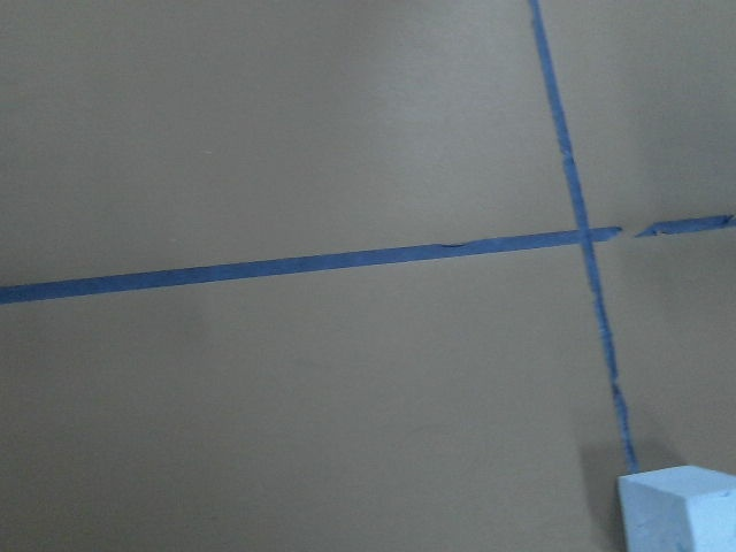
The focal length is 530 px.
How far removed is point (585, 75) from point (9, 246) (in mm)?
414

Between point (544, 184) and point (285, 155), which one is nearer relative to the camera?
point (285, 155)

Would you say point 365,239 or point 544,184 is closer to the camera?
point 365,239

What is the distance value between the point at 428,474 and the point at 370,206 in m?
0.180

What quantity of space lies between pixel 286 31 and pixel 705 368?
38.6cm

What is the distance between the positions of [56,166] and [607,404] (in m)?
0.394

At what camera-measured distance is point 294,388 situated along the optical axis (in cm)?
33.6

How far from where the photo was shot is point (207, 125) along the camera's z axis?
1.147 ft

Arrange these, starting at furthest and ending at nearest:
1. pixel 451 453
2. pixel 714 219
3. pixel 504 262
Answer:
1. pixel 714 219
2. pixel 504 262
3. pixel 451 453

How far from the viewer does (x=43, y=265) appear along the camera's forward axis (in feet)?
1.046

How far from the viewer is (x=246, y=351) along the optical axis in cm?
33.4

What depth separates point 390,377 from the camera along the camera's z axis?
348 millimetres

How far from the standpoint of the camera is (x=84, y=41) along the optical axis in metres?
0.343

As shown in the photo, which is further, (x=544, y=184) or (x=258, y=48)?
(x=544, y=184)

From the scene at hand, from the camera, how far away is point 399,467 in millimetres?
341

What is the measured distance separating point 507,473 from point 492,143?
9.01 inches

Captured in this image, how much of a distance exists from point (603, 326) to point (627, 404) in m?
0.057

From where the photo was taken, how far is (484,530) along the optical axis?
34.5cm

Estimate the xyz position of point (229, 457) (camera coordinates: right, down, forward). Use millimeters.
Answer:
(-84, 107, 323)

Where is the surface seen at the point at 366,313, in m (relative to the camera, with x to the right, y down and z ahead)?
(-0.001, 0.023, 0.351)

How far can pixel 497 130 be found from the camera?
0.389 meters

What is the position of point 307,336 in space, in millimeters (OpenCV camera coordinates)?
(-39, 37, 342)

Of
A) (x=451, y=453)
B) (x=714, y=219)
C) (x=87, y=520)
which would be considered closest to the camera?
(x=87, y=520)
